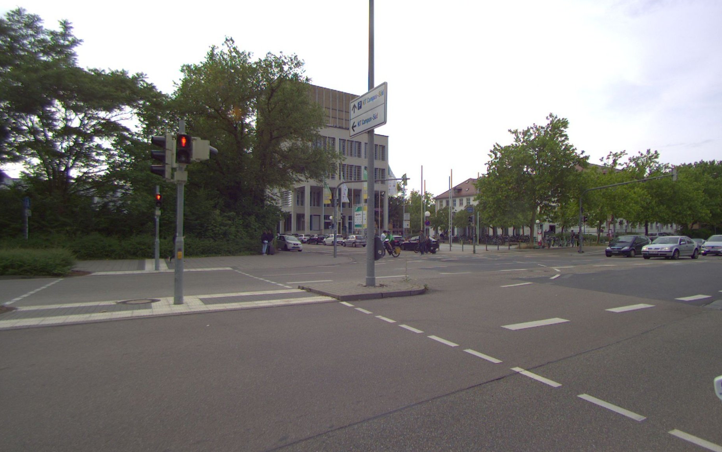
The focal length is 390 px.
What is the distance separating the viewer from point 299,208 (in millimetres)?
68913

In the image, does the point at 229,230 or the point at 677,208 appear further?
the point at 677,208

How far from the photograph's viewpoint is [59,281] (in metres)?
11.3

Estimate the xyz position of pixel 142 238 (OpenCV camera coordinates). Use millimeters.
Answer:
(-11984, 677, 21144)

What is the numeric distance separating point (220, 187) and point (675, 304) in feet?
97.8

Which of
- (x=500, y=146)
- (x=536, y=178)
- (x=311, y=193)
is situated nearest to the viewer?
(x=536, y=178)

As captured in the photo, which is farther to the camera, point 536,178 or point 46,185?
point 536,178

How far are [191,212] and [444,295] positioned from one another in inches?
803

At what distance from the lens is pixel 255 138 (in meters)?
33.1

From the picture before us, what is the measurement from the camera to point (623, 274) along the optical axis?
1285 cm

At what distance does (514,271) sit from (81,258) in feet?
65.0

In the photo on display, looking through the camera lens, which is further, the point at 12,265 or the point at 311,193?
the point at 311,193

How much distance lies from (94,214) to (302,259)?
11777 millimetres

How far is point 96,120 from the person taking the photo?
25178 mm

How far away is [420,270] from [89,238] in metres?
17.4

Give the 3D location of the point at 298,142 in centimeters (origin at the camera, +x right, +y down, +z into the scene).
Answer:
(-464, -594, 2848)

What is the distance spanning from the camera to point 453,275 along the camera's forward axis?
38.5ft

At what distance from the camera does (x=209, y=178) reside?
29691 mm

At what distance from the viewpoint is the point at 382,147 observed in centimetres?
7301

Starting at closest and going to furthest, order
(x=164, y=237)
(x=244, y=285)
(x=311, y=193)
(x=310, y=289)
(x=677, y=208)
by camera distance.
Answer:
(x=310, y=289), (x=244, y=285), (x=164, y=237), (x=677, y=208), (x=311, y=193)

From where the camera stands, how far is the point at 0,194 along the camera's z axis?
23.4 metres

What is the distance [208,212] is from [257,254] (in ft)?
14.4

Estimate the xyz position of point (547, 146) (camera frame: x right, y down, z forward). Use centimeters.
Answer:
(1687, -688, 3502)
